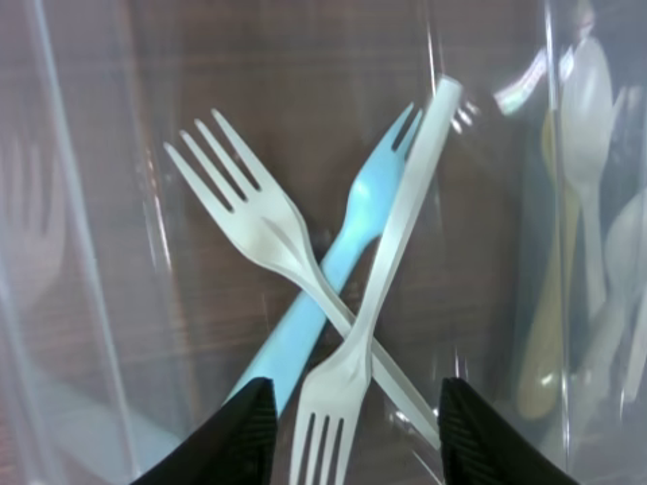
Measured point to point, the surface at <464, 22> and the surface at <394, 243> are 9.6 centimeters apart.
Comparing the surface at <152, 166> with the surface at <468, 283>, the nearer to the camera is the surface at <152, 166>.
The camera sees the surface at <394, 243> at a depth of 18.1 centimeters.
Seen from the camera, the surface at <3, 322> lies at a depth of 16.0 centimeters.
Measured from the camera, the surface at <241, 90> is 16.4 centimeters away.
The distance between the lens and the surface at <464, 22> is 17.6 centimeters.
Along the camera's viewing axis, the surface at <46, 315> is 16.2 centimeters out.
